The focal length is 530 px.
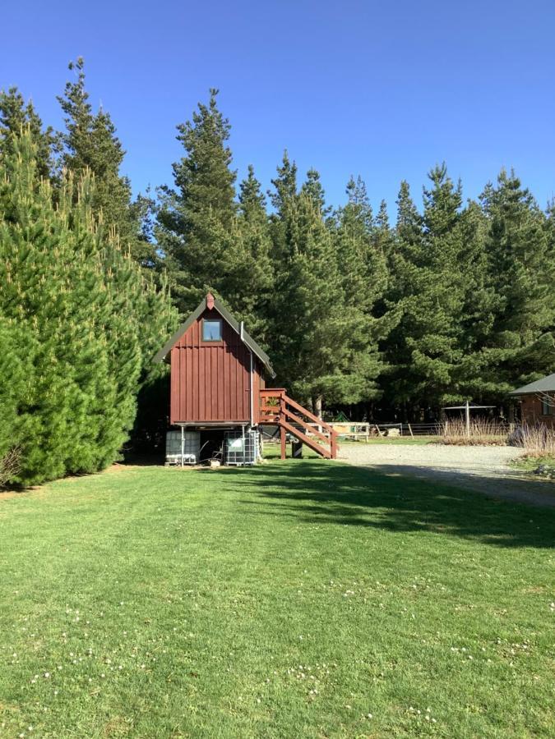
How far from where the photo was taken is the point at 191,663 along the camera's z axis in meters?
3.69

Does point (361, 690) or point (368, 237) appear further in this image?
point (368, 237)

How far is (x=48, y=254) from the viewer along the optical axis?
13.2m

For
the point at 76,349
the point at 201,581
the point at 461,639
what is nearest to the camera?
the point at 461,639

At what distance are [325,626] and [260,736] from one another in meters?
1.48

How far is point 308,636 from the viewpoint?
4.10 meters

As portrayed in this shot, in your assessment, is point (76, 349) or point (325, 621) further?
point (76, 349)

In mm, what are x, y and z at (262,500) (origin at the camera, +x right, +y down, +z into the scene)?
(-292, 2586, 10422)

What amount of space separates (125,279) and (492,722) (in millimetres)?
19004

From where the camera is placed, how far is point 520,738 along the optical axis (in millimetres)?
2828

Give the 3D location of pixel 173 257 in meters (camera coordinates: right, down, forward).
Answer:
(-7.34, -7.88, 37.12)

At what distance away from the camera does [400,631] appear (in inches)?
165

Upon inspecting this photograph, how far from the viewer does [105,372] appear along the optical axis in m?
15.1

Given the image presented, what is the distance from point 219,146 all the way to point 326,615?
39820mm

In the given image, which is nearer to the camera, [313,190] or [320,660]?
[320,660]

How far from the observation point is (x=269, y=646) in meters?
3.93

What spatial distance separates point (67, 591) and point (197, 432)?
47.7 ft

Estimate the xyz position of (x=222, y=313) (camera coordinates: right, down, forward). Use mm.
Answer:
(-1943, -1987, 18641)

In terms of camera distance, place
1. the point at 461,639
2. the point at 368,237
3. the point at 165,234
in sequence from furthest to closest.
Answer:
the point at 368,237 > the point at 165,234 > the point at 461,639

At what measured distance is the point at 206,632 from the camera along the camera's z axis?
4.20 metres

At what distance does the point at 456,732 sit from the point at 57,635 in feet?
9.80

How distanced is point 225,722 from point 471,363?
123 feet

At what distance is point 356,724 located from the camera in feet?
9.77
